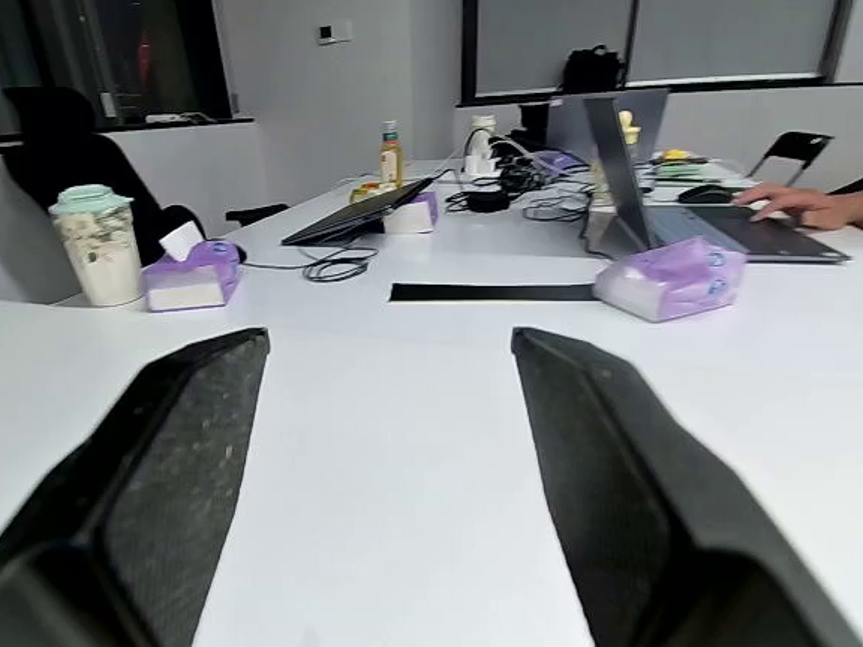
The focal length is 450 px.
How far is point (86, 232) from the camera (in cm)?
57.6
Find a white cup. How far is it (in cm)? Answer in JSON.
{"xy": [90, 216], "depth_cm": 57.1}
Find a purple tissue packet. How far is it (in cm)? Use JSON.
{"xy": [682, 279], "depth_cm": 48.8}
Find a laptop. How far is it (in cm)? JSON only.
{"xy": [643, 226], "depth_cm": 66.8}
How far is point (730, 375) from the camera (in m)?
0.401
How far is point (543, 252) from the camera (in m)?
0.742
